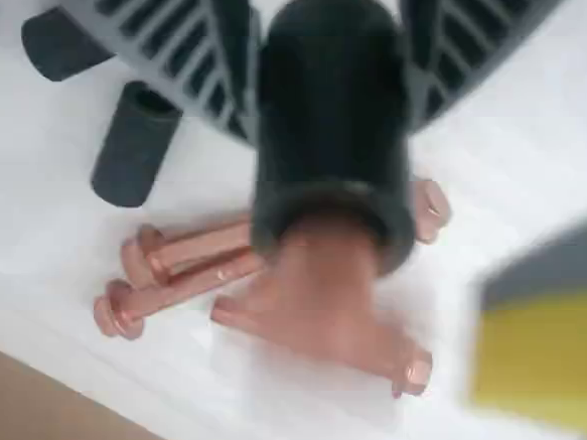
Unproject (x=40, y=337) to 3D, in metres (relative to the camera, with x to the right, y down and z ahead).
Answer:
(-0.150, 0.070, 0.271)

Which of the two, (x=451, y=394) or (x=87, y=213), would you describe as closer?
(x=451, y=394)

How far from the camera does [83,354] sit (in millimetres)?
262

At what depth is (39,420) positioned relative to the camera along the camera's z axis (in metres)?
0.241

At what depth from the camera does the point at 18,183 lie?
31.7 centimetres

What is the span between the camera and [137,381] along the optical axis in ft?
0.812

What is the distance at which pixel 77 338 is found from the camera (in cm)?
26.8

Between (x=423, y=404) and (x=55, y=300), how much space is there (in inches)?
8.76

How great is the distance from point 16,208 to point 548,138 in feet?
1.184

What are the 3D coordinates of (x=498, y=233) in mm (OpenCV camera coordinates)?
(120, 8, 272)

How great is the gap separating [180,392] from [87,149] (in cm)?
17.3

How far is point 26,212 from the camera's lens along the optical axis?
1.059 feet

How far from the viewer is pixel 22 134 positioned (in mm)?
300

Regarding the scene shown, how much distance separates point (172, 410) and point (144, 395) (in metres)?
0.019

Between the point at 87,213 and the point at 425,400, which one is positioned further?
the point at 87,213

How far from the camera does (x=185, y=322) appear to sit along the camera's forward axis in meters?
0.265
